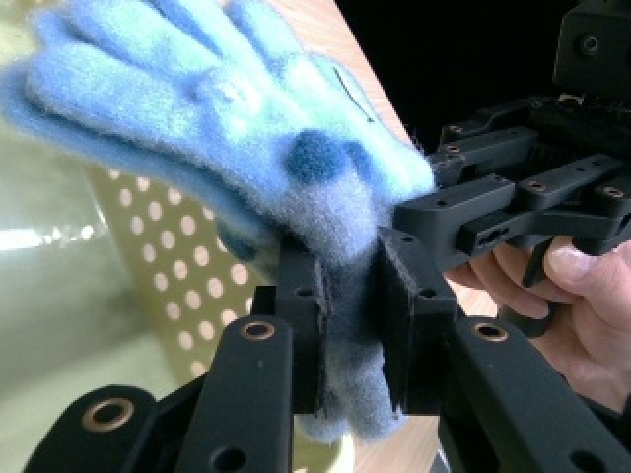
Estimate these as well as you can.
I'd like to know the distance between the glove at [227, 127] and the point at [454, 397]. (Unit: cm) Answer: 6.5 cm
How far from the camera would you say the glove at [227, 127] is (cm)? Answer: 8.6 cm
Tell me the distance from the camera to the point at [180, 332]. (Unit: cm) Answer: 19.9 cm
For my depth test, please say which of the point at [79, 97] and the point at [570, 32] is the farther object. Answer: The point at [570, 32]
